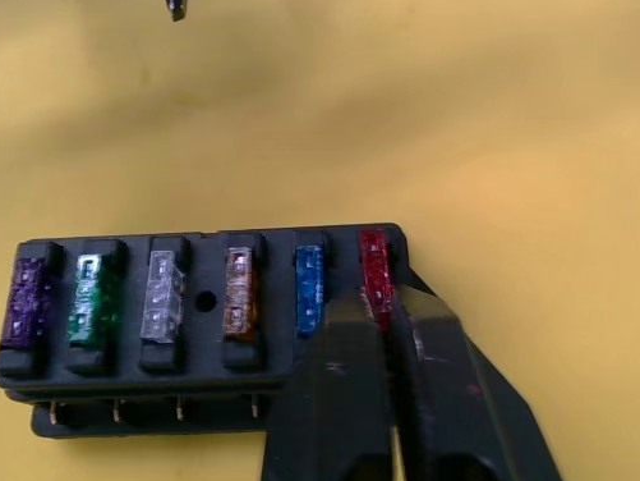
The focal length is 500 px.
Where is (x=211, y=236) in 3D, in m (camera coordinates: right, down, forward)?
(-0.027, -0.001, 0.126)

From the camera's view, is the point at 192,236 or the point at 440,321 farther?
the point at 192,236

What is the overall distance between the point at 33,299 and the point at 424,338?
0.298 ft

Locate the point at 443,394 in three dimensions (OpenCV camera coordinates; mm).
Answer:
(16, 20, 63)

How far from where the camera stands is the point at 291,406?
0.06m

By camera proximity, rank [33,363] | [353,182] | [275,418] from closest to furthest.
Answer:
[275,418] < [33,363] < [353,182]

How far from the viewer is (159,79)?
179 mm

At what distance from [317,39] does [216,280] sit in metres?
0.10

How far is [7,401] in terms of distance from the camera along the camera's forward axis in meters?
0.14

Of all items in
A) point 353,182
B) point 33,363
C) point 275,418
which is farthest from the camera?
point 353,182

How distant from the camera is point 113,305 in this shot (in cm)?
11.6

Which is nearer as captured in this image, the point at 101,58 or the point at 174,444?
the point at 174,444

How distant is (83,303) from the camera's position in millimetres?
112

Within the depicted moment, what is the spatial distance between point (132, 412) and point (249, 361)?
0.04 meters

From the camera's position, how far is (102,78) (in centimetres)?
18.3

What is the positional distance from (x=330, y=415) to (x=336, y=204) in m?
0.10

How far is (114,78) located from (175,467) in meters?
0.13

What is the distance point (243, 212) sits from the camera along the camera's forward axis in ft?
0.50

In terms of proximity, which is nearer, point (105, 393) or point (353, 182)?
point (105, 393)

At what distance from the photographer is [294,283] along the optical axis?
11.9cm

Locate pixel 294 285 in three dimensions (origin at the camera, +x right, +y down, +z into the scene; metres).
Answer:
(-0.006, 0.011, 0.118)

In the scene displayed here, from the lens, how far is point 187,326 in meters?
0.12

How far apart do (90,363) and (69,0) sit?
16.1cm
